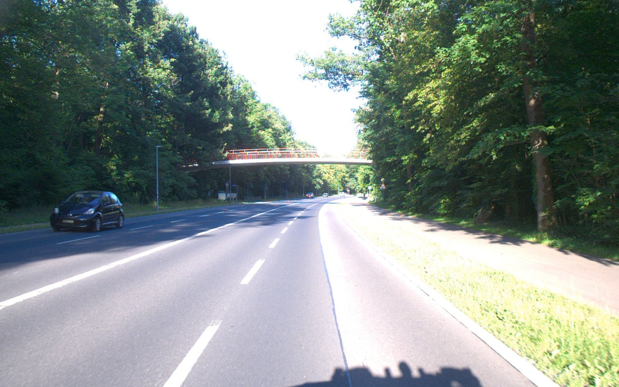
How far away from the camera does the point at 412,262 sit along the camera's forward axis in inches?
464

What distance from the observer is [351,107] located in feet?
150

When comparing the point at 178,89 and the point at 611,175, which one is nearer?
the point at 611,175

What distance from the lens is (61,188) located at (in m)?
34.8

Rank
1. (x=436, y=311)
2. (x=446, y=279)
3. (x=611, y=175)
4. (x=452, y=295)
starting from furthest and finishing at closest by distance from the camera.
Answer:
(x=611, y=175) → (x=446, y=279) → (x=452, y=295) → (x=436, y=311)

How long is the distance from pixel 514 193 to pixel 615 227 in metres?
8.66

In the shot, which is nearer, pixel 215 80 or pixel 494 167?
pixel 494 167

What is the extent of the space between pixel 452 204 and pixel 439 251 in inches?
771

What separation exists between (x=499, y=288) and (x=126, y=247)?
973cm

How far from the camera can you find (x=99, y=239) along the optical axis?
16200mm

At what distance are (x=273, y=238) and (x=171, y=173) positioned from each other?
46.6 meters

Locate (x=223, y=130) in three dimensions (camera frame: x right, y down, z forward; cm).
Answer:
(-1097, -768, 6844)

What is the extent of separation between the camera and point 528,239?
658 inches

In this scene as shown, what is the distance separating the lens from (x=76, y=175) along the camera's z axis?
39539 mm

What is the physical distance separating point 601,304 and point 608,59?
768 inches

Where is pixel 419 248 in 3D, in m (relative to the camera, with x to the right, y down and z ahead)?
(2.87, 1.37, 13.91)

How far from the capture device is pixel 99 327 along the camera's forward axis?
6.00 metres

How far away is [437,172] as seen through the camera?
33.2m

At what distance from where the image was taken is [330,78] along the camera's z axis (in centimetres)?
4420

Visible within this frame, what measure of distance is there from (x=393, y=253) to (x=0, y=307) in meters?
9.13

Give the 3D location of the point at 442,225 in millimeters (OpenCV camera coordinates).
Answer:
(6102, 1407, 24575)

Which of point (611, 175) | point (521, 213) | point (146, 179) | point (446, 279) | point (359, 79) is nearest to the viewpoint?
point (446, 279)

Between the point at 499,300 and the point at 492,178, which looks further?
the point at 492,178
